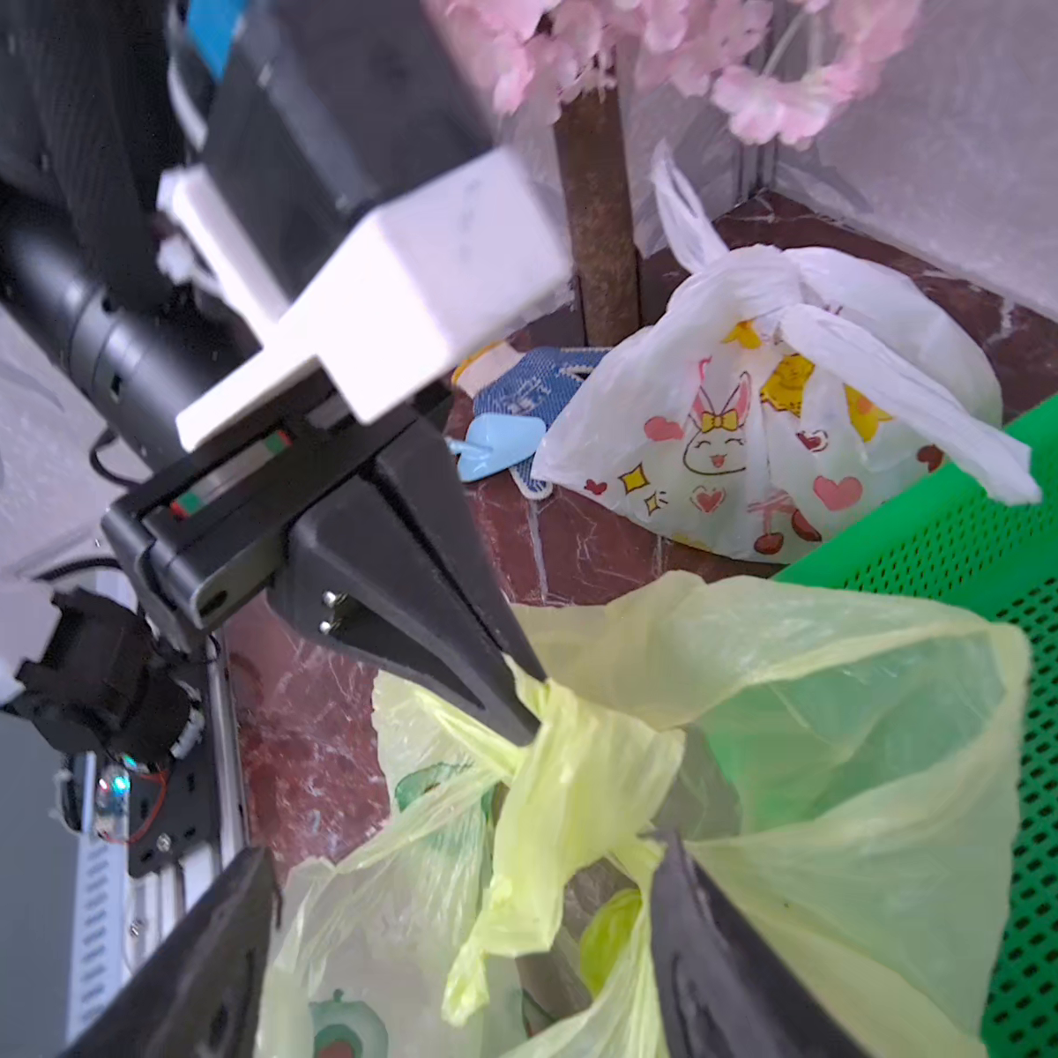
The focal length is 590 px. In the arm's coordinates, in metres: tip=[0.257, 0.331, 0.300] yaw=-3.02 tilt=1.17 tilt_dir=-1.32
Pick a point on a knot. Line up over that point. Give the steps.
Knot: pixel (776, 292)
Going straight down, the gripper lands at: (539, 932)
Offset right in the picture: about 0.152 m
Offset up in the picture: about 0.301 m
Picture right, in the arm's axes = (cos(yaw), sin(yaw)) = (cos(-3.02), sin(-3.02)) = (-0.993, -0.121)
Picture up, in the arm's axes = (-sin(yaw), cos(yaw)) = (0.121, -0.993)
Move = offset right * picture right + offset up * picture up = 0.152 * (-0.993, -0.121) + 0.301 * (0.121, -0.993) = (-0.115, -0.317) m
New position = tip + move = (0.257, 0.331) + (-0.115, -0.317) = (0.142, 0.014) m
Length of the move = sqrt((-0.115)^2 + (-0.317)^2) = 0.337 m
Lined up already (within 0.02 m)? 0.337 >= 0.02, so no
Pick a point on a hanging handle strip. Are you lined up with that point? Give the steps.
Hanging handle strip: pixel (536, 879)
Going straight down, the gripper lands at: (539, 932)
Offset right in the picture: about 0.001 m
Offset up in the picture: about 0.009 m
Picture right, in the arm's axes = (cos(yaw), sin(yaw)) = (cos(-3.02), sin(-3.02)) = (-0.993, -0.121)
Picture up, in the arm's axes = (-sin(yaw), cos(yaw)) = (0.121, -0.993)
Move = offset right * picture right + offset up * picture up = 0.001 * (-0.993, -0.121) + 0.009 * (0.121, -0.993) = (0.000, -0.009) m
New position = tip + move = (0.257, 0.331) + (0.000, -0.009) = (0.257, 0.322) m
Length of the move = sqrt(0.000^2 + (-0.009)^2) = 0.009 m
Lined up (within 0.02 m)? 0.009 < 0.02, so yes
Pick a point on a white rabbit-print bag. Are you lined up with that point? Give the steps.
White rabbit-print bag: pixel (766, 432)
Going straight down, the gripper lands at: (539, 932)
Offset right in the picture: about 0.141 m
Offset up in the picture: about 0.265 m
Picture right, in the arm's axes = (cos(yaw), sin(yaw)) = (cos(-3.02), sin(-3.02)) = (-0.993, -0.121)
Picture up, in the arm's axes = (-sin(yaw), cos(yaw)) = (0.121, -0.993)
Move = offset right * picture right + offset up * picture up = 0.141 * (-0.993, -0.121) + 0.265 * (0.121, -0.993) = (-0.108, -0.280) m
New position = tip + move = (0.257, 0.331) + (-0.108, -0.280) = (0.149, 0.051) m
Length of the move = sqrt((-0.108)^2 + (-0.280)^2) = 0.300 m
Lined up (within 0.02 m)? 0.300 >= 0.02, so no
